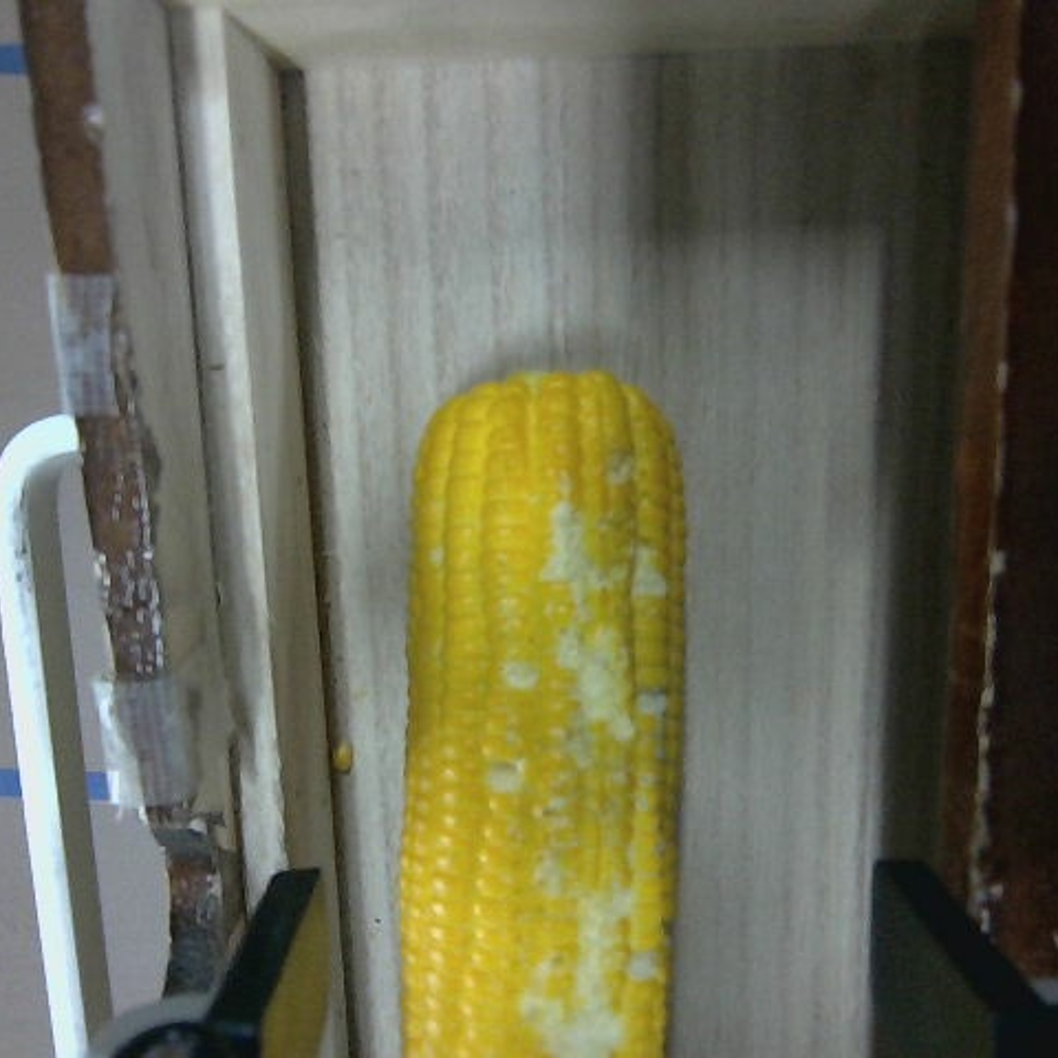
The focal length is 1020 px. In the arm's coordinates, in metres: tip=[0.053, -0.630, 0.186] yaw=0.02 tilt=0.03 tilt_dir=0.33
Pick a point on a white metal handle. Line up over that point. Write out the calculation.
White metal handle: at (34, 461)
Spot straight below the gripper: (580, 845)
Error right in the image ≈ -0.099 m
Error up in the image ≈ 0.070 m
Image right, in the arm's axes = (cos(yaw), sin(yaw)) = (cos(0.02), sin(0.02)) = (1.000, 0.020)
Image up, in the arm's axes = (-sin(yaw), cos(yaw)) = (-0.020, 1.000)
Move = error right · image right + error up · image up = -0.099 · (1.000, 0.020) + 0.070 · (-0.020, 1.000) = (-0.100, 0.068) m
Goal = tip + move = (0.053, -0.630) + (-0.100, 0.068) = (-0.047, -0.562) m
Distance to move = √((-0.100)² + 0.068²) = 0.121 m
Lined up before the move (within 0.02 m)? 0.121 ≥ 0.02, so no
